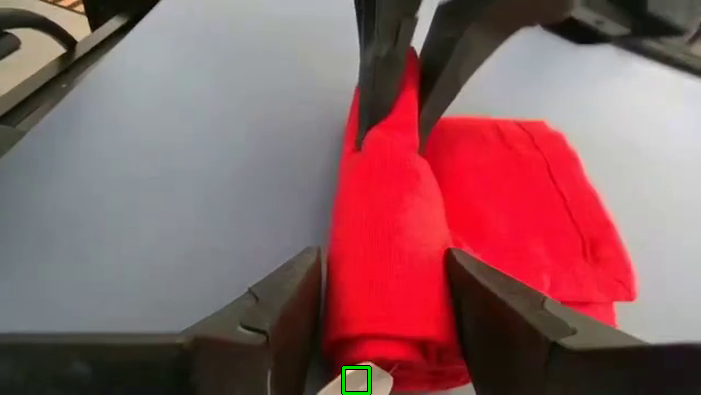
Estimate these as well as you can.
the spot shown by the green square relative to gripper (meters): left: 0.01, down: 0.01, back: 0.03
